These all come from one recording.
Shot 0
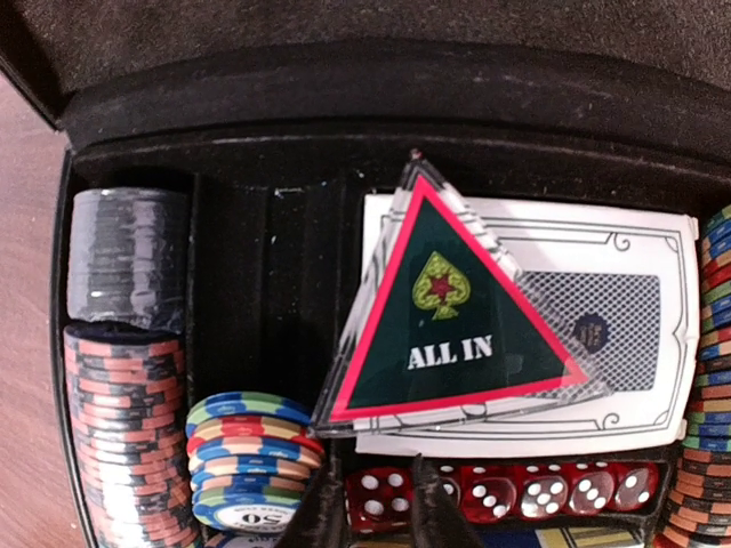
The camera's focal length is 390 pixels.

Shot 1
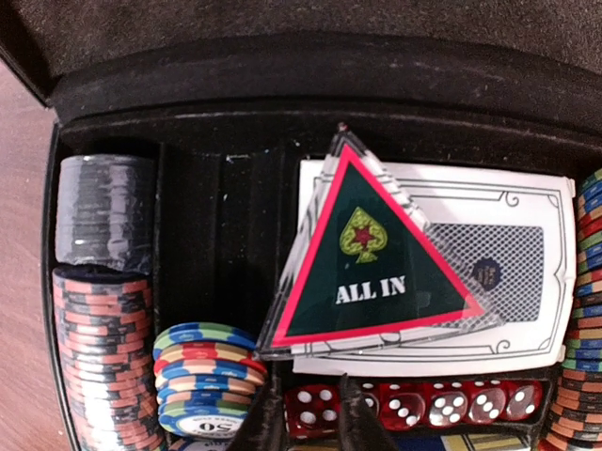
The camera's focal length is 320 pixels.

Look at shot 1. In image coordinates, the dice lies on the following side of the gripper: right.
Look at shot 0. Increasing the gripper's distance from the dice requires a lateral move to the left.
